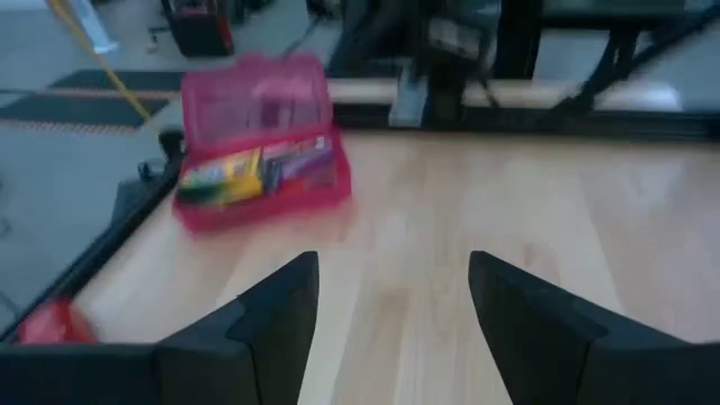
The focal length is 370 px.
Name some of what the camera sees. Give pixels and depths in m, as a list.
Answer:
- green-yellow crayon box (226, 181): 0.439 m

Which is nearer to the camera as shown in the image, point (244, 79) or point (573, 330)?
point (573, 330)

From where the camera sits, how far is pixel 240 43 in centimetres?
352.5

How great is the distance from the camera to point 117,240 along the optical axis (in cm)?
42.7

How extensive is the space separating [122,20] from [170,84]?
2356mm

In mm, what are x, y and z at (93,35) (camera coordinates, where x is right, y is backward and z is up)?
(-2663, -3568, 1686)

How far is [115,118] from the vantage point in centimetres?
257.7

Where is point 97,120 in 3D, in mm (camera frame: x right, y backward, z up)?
(-1893, -2569, 604)

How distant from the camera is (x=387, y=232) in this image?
1.359ft

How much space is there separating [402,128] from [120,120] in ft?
8.833

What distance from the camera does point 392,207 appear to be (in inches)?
17.49

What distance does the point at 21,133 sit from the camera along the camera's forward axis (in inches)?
99.21

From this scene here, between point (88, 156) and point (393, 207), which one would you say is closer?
point (393, 207)

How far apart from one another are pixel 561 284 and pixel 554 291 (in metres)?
0.310

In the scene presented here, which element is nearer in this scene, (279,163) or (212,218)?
(212,218)

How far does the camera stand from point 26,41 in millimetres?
4083

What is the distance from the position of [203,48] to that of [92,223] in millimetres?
2144

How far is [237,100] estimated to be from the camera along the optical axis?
53.1 centimetres
